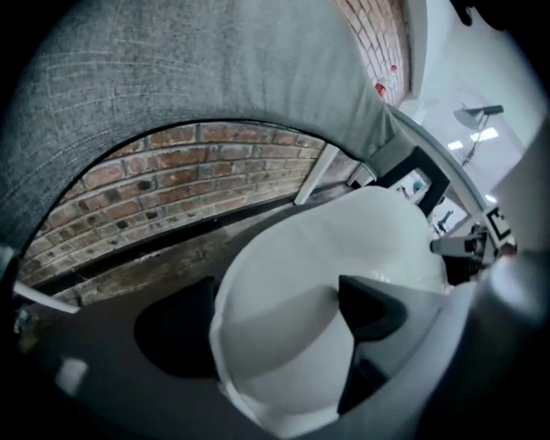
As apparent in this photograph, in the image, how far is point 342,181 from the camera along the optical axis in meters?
1.419

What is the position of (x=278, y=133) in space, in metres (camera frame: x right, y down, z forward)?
(0.010, -0.278, 0.403)

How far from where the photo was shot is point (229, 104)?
9.8cm

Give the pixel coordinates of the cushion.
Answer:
[326,258]

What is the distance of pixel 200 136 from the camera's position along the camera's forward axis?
259mm

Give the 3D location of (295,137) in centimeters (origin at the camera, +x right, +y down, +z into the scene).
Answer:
(7.5, -30.2, 46.0)

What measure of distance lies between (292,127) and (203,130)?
222 mm

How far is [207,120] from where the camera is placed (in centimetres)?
9.8

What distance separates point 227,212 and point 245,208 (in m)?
0.094

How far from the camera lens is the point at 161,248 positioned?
0.404 metres

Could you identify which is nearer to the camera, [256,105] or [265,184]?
[256,105]

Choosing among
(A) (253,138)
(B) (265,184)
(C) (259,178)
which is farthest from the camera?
(B) (265,184)

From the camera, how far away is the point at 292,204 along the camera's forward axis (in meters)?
0.900

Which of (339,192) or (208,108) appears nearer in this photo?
(208,108)

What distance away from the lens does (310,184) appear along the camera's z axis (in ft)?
2.477

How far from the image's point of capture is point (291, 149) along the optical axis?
50.5 centimetres

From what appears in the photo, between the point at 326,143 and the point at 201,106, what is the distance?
2.218ft

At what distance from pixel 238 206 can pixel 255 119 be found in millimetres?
481
